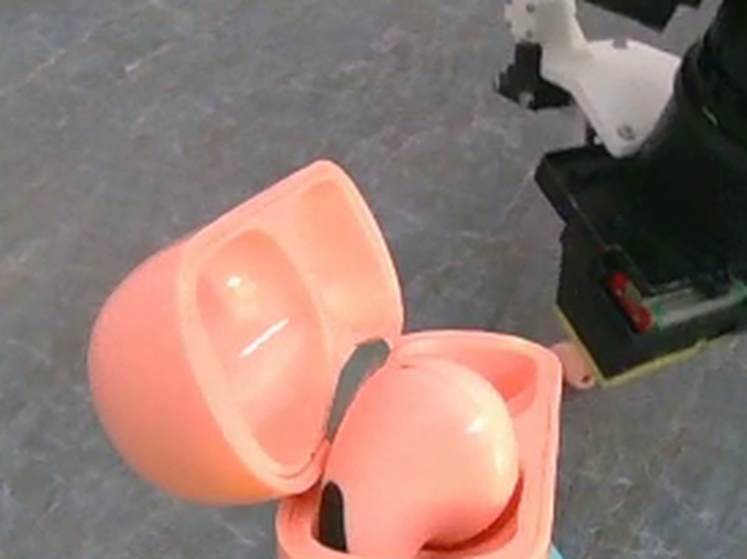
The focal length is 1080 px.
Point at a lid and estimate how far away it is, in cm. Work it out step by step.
Position in the image: (224, 342)
Edges: (189, 239), (320, 459)
Size in the image = √((320 - 189)² + (459 - 239)²) = 256 px
Physical size ≈ 2.1 cm
Depth = focal length × physical size / size in the image = 1080 × 2.1 / 256 = 8.9 cm
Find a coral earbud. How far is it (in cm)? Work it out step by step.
Position in the image: (426, 445)
Edges: (328, 458), (516, 458)
Size in the image = 516 - 328 = 188 px
Physical size ≈ 1.5 cm
Depth = focal length × physical size / size in the image = 1080 × 1.5 / 188 = 8.6 cm
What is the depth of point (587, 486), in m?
0.403
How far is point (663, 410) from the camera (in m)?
0.428
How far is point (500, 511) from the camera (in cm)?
8.6
